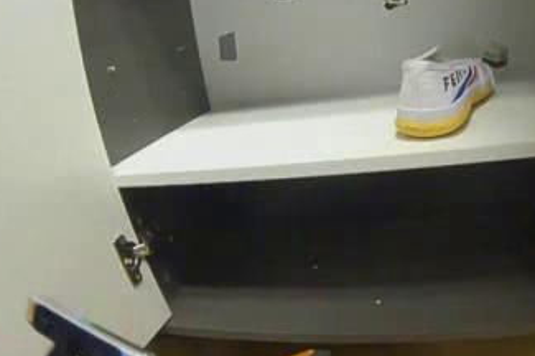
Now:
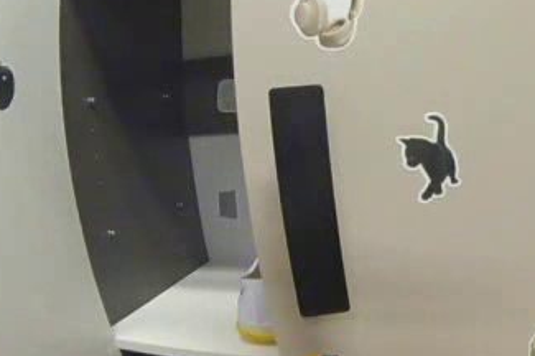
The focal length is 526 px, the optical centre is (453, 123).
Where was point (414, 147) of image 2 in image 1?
moved
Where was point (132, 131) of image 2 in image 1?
out of view
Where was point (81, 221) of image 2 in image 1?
[82, 54]
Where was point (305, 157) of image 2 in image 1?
moved
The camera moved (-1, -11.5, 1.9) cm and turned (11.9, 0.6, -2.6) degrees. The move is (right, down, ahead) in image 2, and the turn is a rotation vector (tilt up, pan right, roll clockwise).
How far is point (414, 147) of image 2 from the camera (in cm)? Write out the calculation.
In image 1: it moved, so can't triangulate
Depth by eye ≈ 34.4 cm
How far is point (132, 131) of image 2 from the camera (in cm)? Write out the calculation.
In image 1: out of view, so can't triangulate
Depth by eye ≈ 53.2 cm
